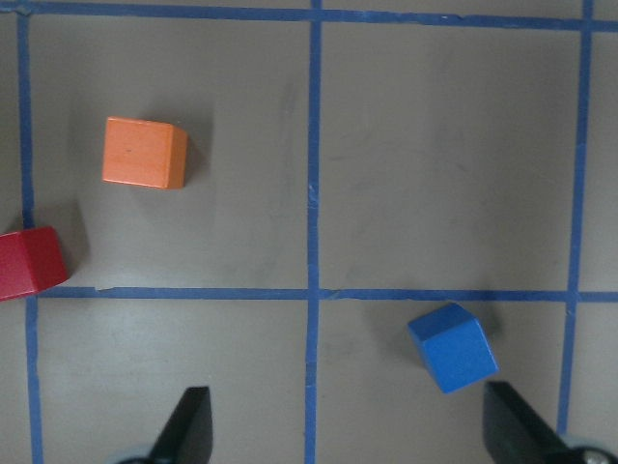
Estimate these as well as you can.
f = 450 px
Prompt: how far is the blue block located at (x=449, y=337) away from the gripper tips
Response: Close to 8.8 in.

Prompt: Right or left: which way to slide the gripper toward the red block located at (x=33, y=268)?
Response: Should be left.

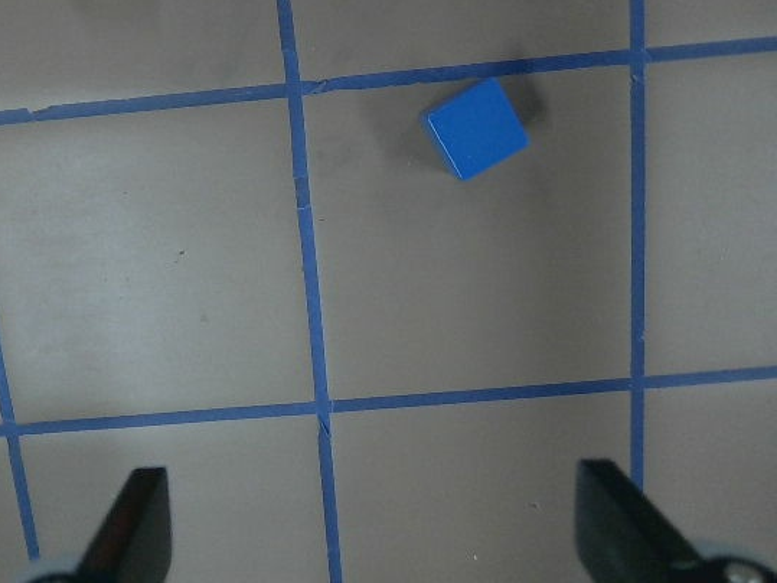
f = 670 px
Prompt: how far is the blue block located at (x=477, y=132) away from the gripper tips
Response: Close to 12.0 in.

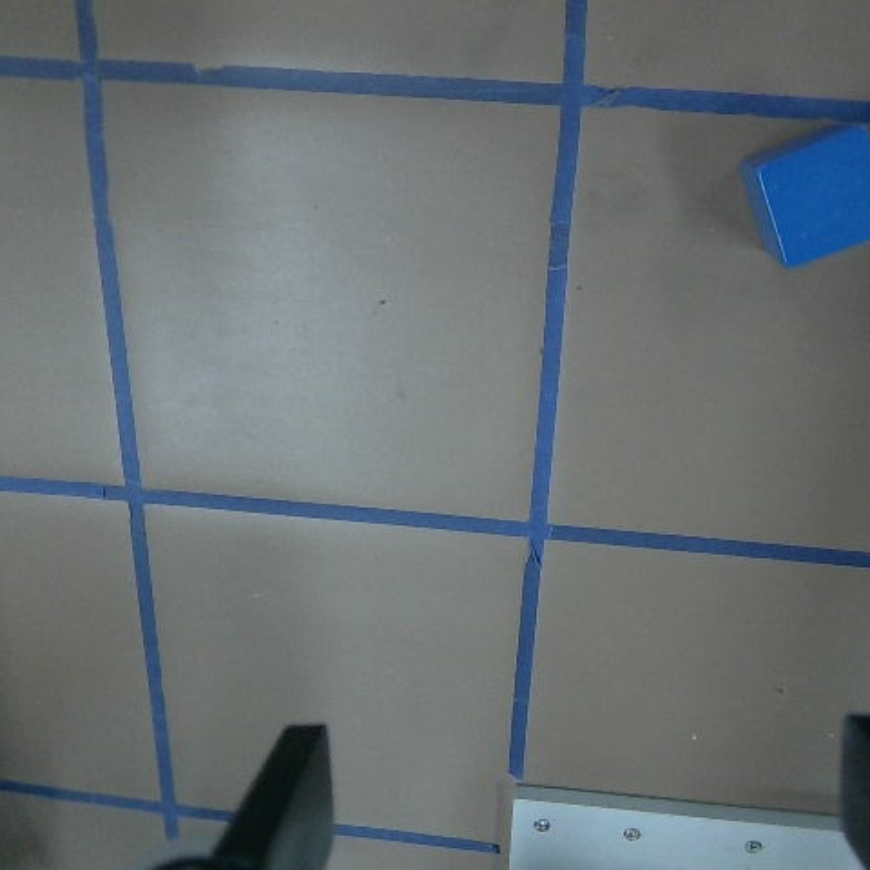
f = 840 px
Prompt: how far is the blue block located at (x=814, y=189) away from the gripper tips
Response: Close to 11.6 in.

